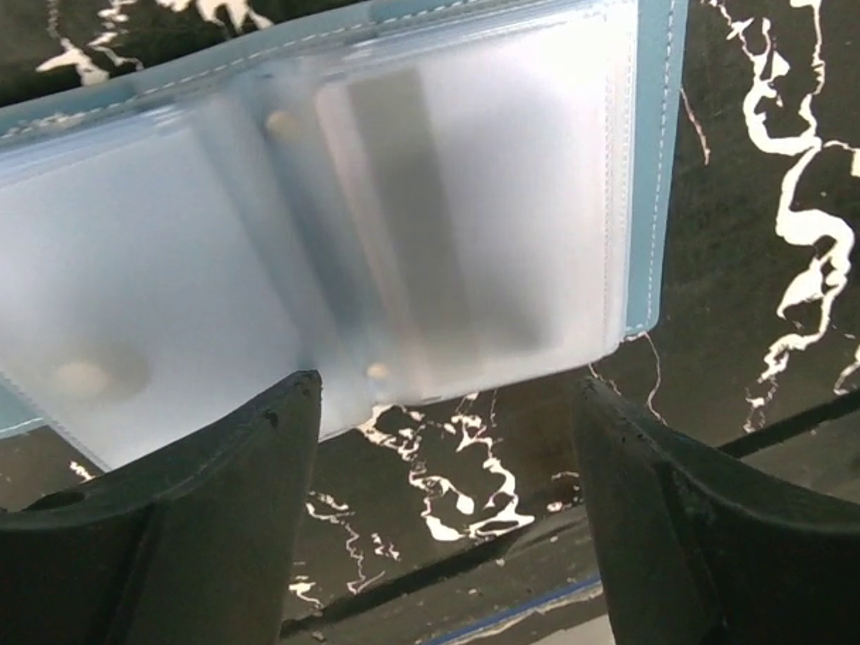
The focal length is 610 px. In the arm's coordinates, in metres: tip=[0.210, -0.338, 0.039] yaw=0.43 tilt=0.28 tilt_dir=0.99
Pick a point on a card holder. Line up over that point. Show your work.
Card holder: pixel (344, 212)
Spot straight below the gripper: (432, 360)
Offset right in the image ≈ -0.017 m
Offset up in the image ≈ 0.046 m
Image right, in the arm's axes = (cos(yaw), sin(yaw)) = (cos(0.43), sin(0.43)) = (0.909, 0.417)
Image up, in the arm's axes = (-sin(yaw), cos(yaw)) = (-0.417, 0.909)
Move = offset right · image right + offset up · image up = -0.017 · (0.909, 0.417) + 0.046 · (-0.417, 0.909) = (-0.035, 0.035) m
Target = tip + move = (0.210, -0.338) + (-0.035, 0.035) = (0.175, -0.303) m
Length of the move = √((-0.035)² + 0.035²) = 0.049 m
Lined up before the move (within 0.02 m)? 0.049 ≥ 0.02, so no
